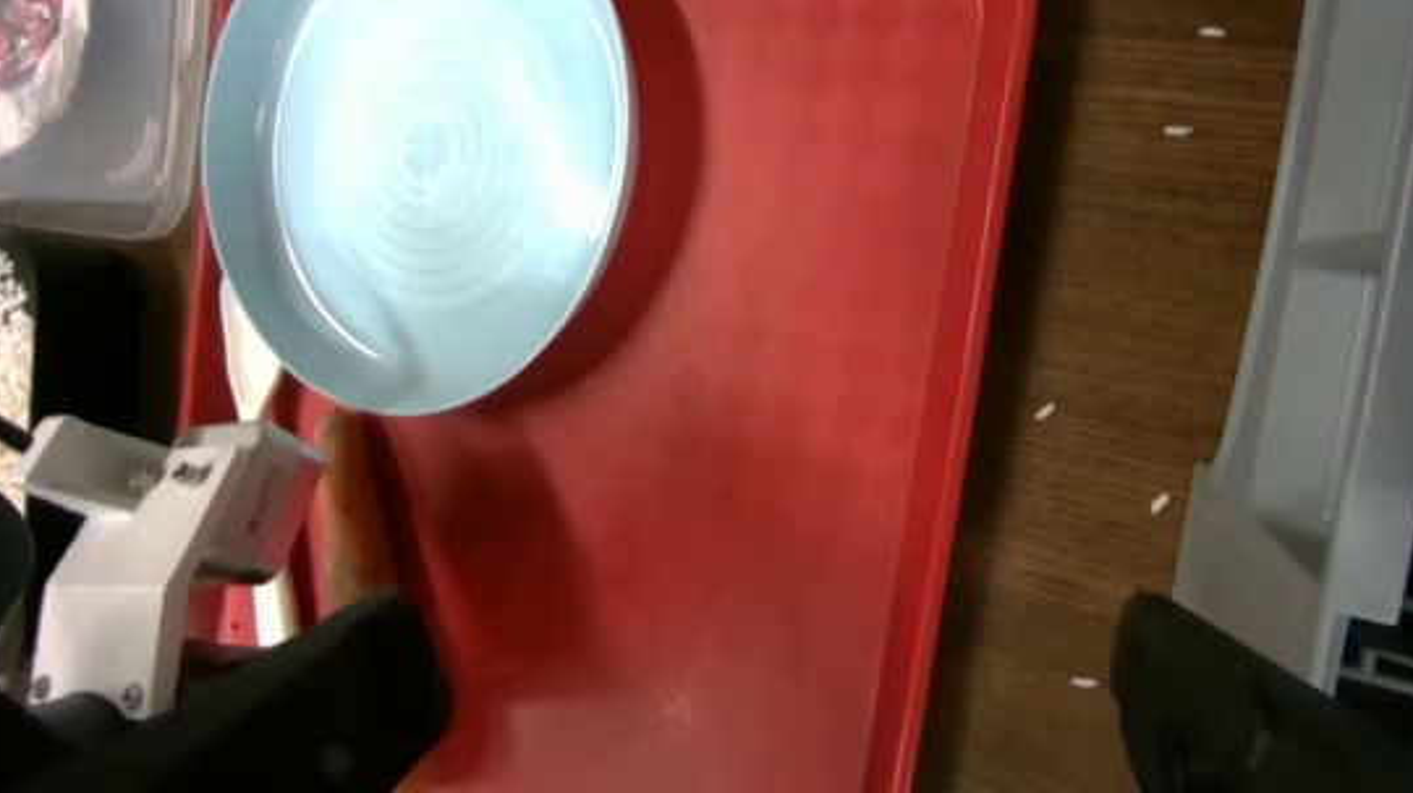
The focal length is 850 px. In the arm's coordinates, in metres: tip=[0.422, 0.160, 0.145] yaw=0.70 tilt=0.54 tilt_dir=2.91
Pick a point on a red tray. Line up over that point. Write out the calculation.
Red tray: pixel (673, 516)
Where the gripper would land: (943, 450)
Gap right in the picture ≈ -0.087 m
Gap up in the picture ≈ -0.029 m
Picture right, in the arm's axes = (cos(yaw), sin(yaw)) = (cos(0.70), sin(0.70)) = (0.765, 0.644)
Picture up, in the arm's axes = (-sin(yaw), cos(yaw)) = (-0.644, 0.765)
Move = gap right × picture right + gap up × picture up = -0.087 × (0.765, 0.644) + (-0.029) × (-0.644, 0.765) = (-0.048, -0.078) m
New position = tip + move = (0.422, 0.160) + (-0.048, -0.078) = (0.374, 0.082) m
Distance to move = √((-0.048)² + (-0.078)²) = 0.092 m
Lined up already (within 0.02 m)? 0.092 ≥ 0.02, so no
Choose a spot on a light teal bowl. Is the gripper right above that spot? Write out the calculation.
Light teal bowl: pixel (422, 95)
Where the gripper would land: (943, 450)
Gap right in the picture ≈ -0.184 m
Gap up in the picture ≈ 0.113 m
Picture right, in the arm's axes = (cos(yaw), sin(yaw)) = (cos(0.70), sin(0.70)) = (0.765, 0.644)
Picture up, in the arm's axes = (-sin(yaw), cos(yaw)) = (-0.644, 0.765)
Move = gap right × picture right + gap up × picture up = -0.184 × (0.765, 0.644) + 0.113 × (-0.644, 0.765) = (-0.214, -0.032) m
New position = tip + move = (0.422, 0.160) + (-0.214, -0.032) = (0.208, 0.128) m
Distance to move = √((-0.214)² + (-0.032)²) = 0.216 m
Lined up (within 0.02 m)? 0.216 ≥ 0.02, so no
